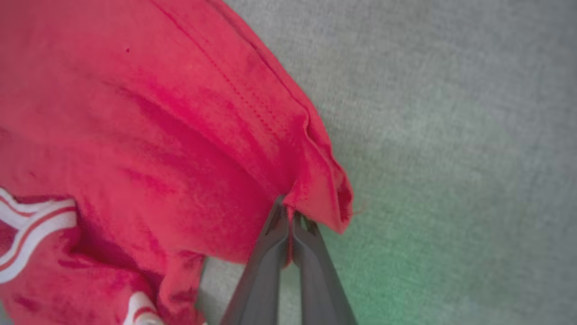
Query: Can you tell how far the point at (x=332, y=206) is from the camera?
A. 9.6 in
B. 3.8 in
C. 6.0 in
Result: B. 3.8 in
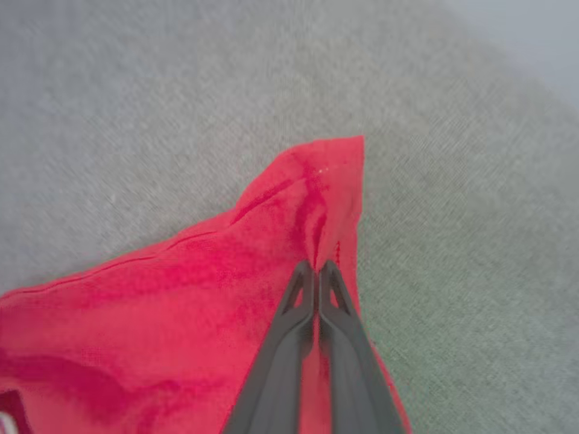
Query: Can you tell how far the point at (x=288, y=110) is from the camera?
A. 6.4 in
B. 10.8 in
Result: A. 6.4 in
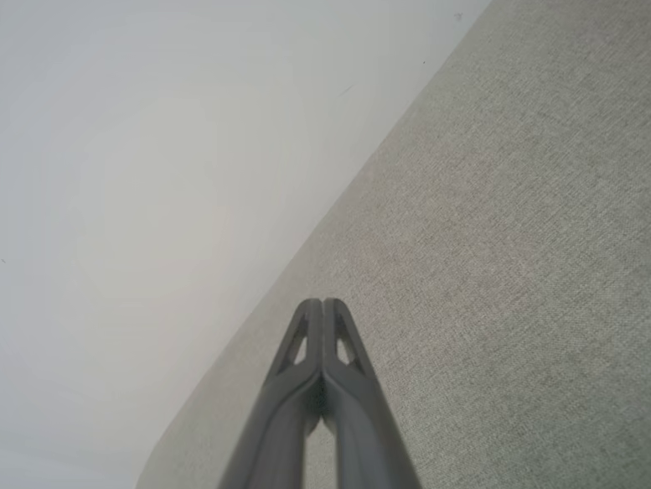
Query: Can you tell how far the point at (x=577, y=332) is from the camera?
A. 15.6 in
B. 6.0 in
C. 3.7 in
D. 9.7 in
Result: B. 6.0 in
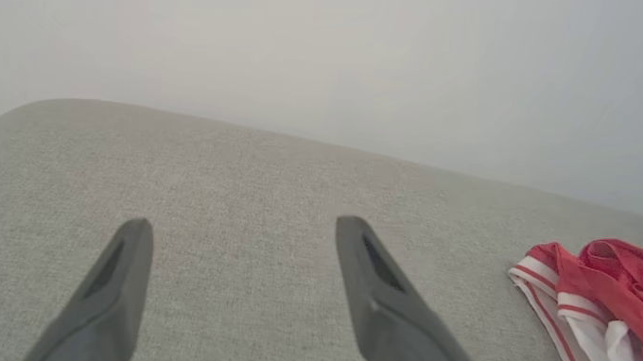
Query: Can you tell how far the point at (x=390, y=336) is from the camera?
A. 3.2 in
B. 4.5 in
Result: A. 3.2 in
